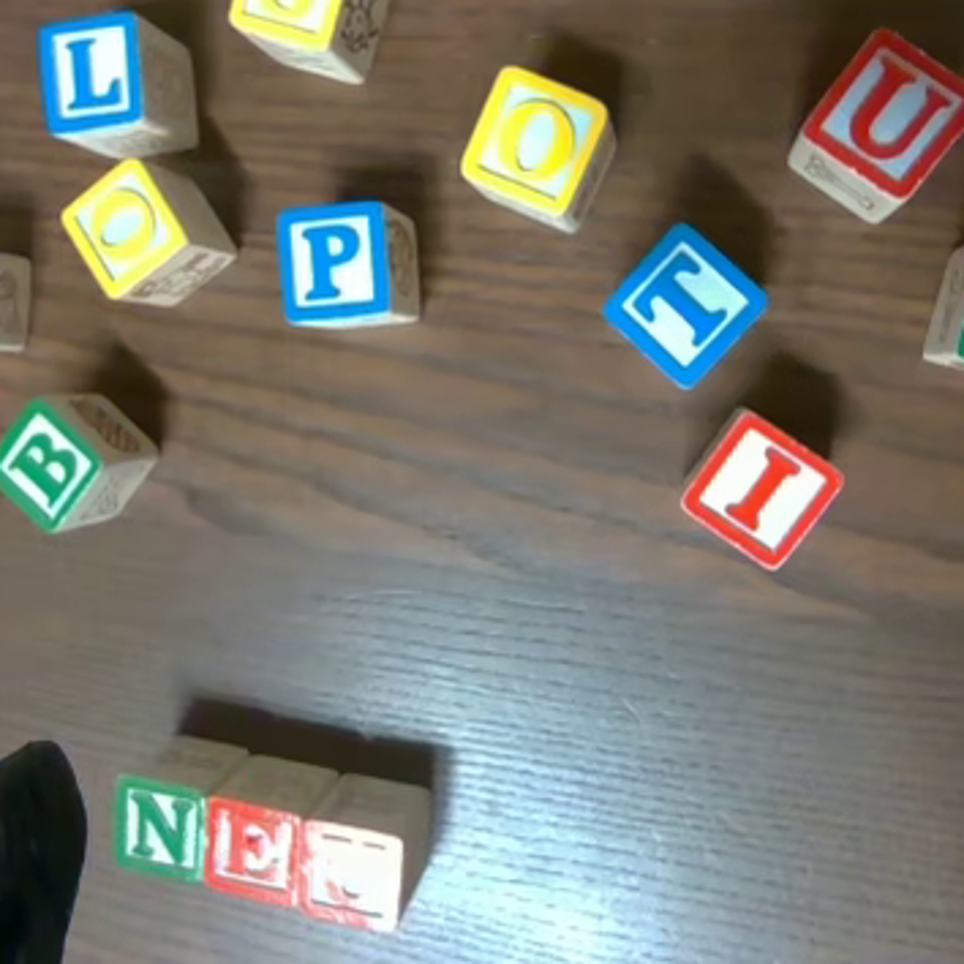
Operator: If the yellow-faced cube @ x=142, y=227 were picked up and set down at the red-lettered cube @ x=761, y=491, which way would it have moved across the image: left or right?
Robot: right
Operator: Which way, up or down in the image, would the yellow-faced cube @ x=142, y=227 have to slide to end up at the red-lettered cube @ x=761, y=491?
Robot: down
